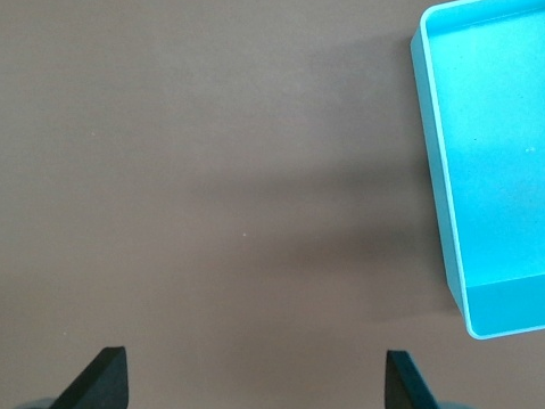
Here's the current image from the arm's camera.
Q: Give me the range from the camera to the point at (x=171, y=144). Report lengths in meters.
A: Approximately 0.524 m.
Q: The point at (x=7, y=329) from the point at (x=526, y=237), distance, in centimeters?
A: That's roughly 67.2 cm.
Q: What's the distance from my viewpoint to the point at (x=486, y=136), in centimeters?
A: Approximately 48.2 cm.
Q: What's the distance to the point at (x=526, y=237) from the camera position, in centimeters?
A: About 50.0 cm from the camera.
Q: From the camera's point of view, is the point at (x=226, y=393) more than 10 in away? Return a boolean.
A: true
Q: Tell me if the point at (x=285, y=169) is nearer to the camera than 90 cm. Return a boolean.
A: true
